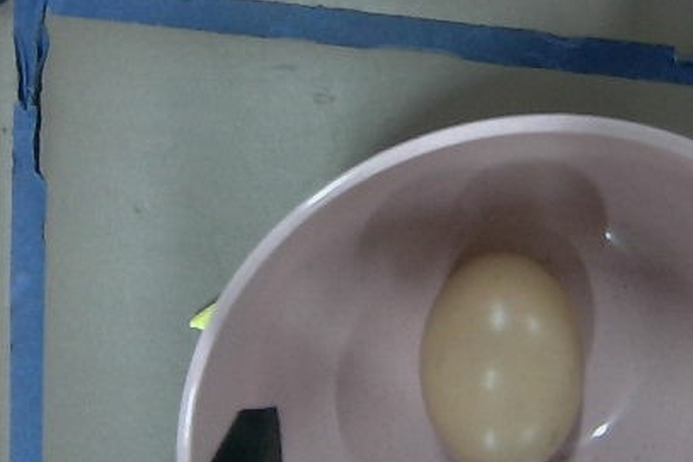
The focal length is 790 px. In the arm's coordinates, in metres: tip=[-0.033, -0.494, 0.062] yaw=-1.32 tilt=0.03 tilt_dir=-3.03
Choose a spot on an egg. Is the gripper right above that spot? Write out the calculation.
Egg: pixel (501, 352)
Spot straight below the gripper: (506, 360)
Error right in the picture ≈ -0.001 m
Error up in the picture ≈ 0.001 m
Picture right, in the arm's axes = (cos(yaw), sin(yaw)) = (cos(-1.32), sin(-1.32)) = (0.248, -0.969)
Picture up, in the arm's axes = (-sin(yaw), cos(yaw)) = (0.969, 0.248)
Move = error right × picture right + error up × picture up = -0.001 × (0.248, -0.969) + 0.001 × (0.969, 0.248) = (0.001, 0.001) m
New position = tip + move = (-0.033, -0.494) + (0.001, 0.001) = (-0.032, -0.493) m
Distance to move = √(0.001² + 0.001²) = 0.001 m
Lined up (within 0.02 m)? 0.001 < 0.02, so yes
